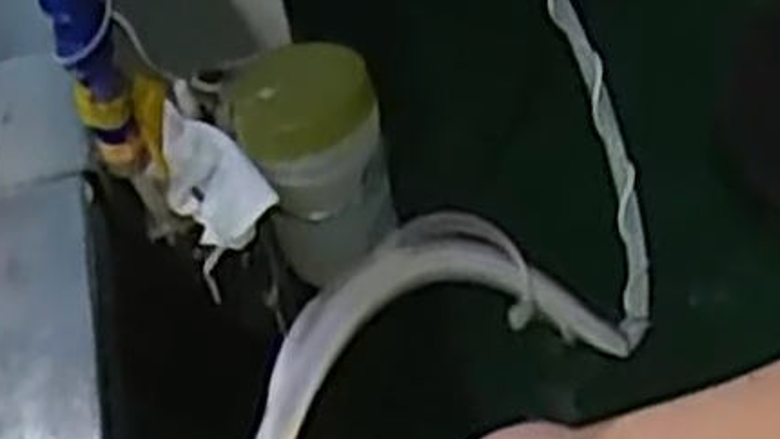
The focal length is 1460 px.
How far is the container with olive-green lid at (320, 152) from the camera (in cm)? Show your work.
Endpoints: (274, 48), (365, 257)
True span ≈ 12.5 cm
Span in pixels = √((365 - 274)² + (257 - 48)²) = 228 px
Depth = focal length × true span / span in pixels = 1460 × 12.5 / 228 = 80.0 cm
